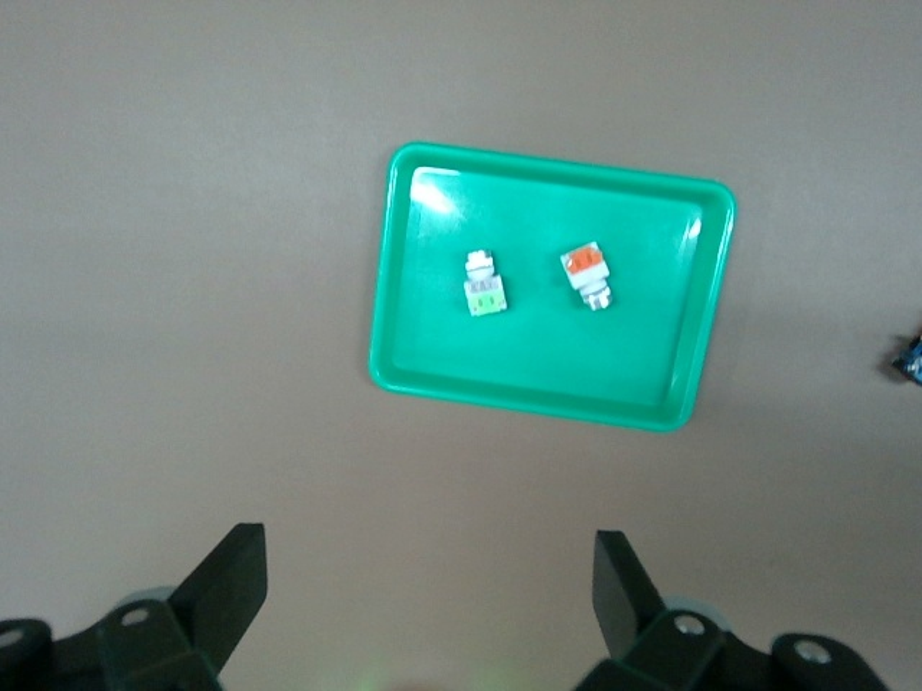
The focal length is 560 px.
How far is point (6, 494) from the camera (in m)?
0.667
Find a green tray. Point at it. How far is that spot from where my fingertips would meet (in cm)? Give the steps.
Where the fingertips would meet: pixel (430, 562), depth ≈ 16.4 cm
Green tray: pixel (623, 363), depth ≈ 59.1 cm
Ahead = object depth - fingertip depth = 59.1 - 16.4 = 42.7 cm
Right of the fingertips ≈ 17.7 cm
Down from the fingertips ≈ -5.0 cm
Total distance = sqrt(ahead^2 + right^2 + down^2) = sqrt(42.7^2 + 17.7^2 + (-5.0)^2) = 46.5 cm
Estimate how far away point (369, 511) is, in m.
0.644
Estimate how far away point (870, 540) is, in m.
0.613
